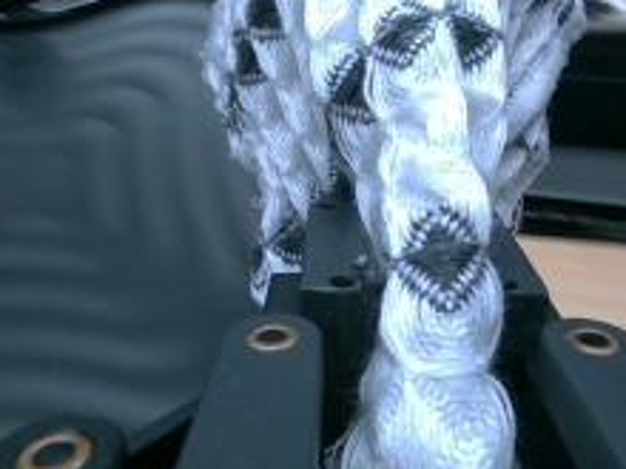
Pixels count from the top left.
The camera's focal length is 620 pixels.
Determine whether the surface at (x=297, y=345) is positioned at a distance of less than 5 centimetres from the camera.
[1] No [2] Yes

[1]

So how far is the surface at (x=456, y=262) from the surface at (x=297, y=345)?

2.1 centimetres

Figure out the depth difference between the surface at (x=601, y=211) and the closer surface at (x=453, y=177)
[1] 176.3 centimetres [2] 85.0 centimetres [3] 41.0 centimetres

[1]

which one closer to camera, the surface at (x=564, y=464) or the surface at (x=598, y=44)?
[1] the surface at (x=564, y=464) [2] the surface at (x=598, y=44)

[1]

depth from camera for the surface at (x=456, y=262)
[1] 7.0 centimetres [2] 13.4 centimetres

[1]

